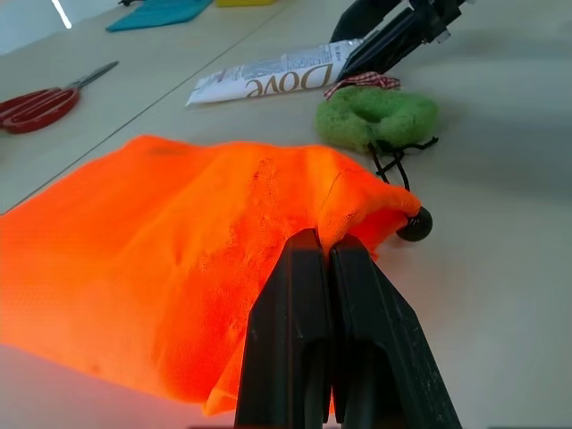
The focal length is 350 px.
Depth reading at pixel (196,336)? about 4 inches
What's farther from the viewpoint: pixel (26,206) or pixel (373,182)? pixel (26,206)
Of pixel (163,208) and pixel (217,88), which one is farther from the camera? pixel (217,88)
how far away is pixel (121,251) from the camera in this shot about 5 inches
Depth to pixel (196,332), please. about 4 inches
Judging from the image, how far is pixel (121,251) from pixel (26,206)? about 4 inches
